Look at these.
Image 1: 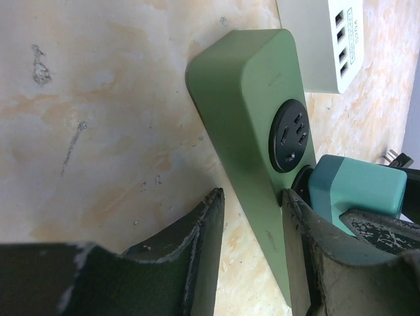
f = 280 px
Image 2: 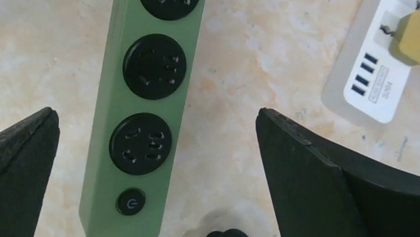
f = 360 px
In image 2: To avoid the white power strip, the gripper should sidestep left.
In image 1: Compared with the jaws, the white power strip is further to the right in the image.
